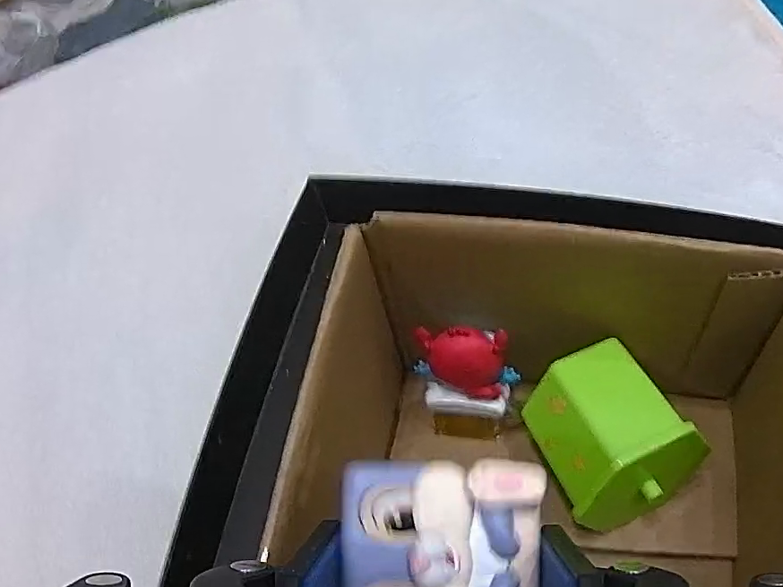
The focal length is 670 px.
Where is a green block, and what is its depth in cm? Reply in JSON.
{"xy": [603, 426], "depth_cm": 21.6}
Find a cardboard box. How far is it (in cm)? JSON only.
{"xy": [727, 329], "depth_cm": 22.9}
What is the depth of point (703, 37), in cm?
38.6
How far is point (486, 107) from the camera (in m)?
0.371
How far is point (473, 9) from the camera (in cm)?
41.6
